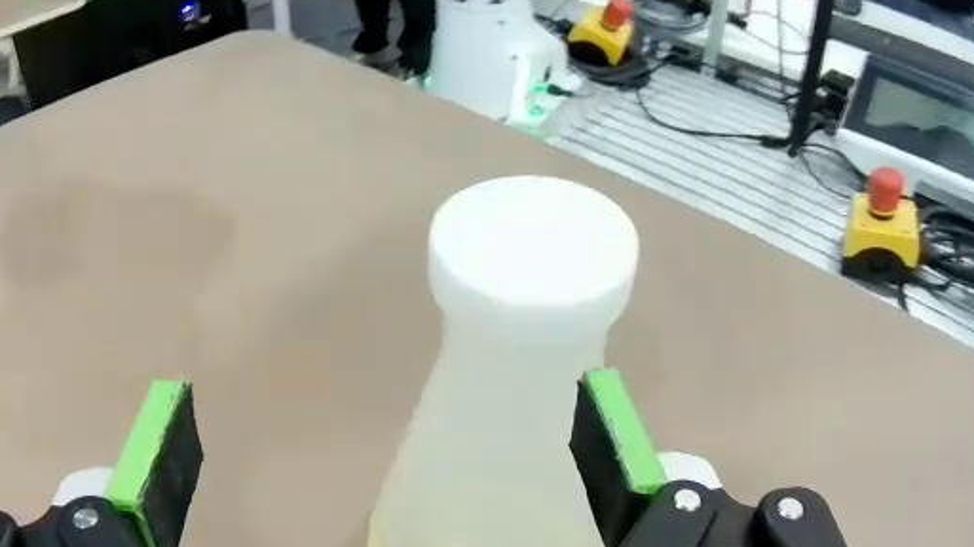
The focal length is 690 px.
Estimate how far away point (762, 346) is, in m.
0.339
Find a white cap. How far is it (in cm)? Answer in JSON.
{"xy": [532, 253], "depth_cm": 15.6}
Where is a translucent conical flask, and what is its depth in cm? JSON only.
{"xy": [481, 521], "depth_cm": 17.9}
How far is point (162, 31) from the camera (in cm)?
169.2
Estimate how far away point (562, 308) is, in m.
0.143
